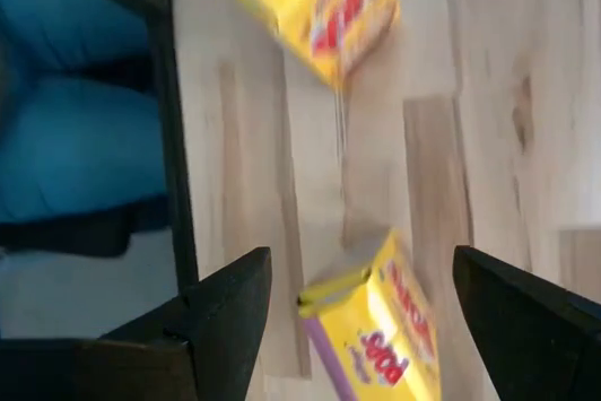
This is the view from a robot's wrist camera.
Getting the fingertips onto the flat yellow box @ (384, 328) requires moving 1.2 centimeters right, 5.4 centimeters down and 3.4 centimeters forward.
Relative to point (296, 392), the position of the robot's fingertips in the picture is higher.
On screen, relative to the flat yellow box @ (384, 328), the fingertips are higher.
